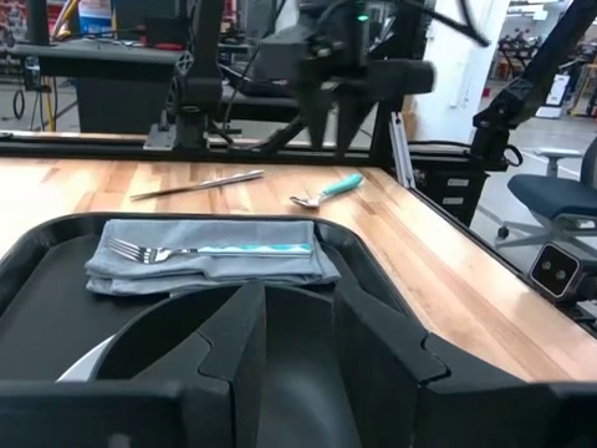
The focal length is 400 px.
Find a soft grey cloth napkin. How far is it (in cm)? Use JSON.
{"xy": [212, 254], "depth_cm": 40.3}
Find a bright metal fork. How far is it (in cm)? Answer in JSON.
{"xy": [151, 253], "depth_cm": 40.8}
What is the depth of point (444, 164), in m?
0.82
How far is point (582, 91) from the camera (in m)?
4.59
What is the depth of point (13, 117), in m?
3.68
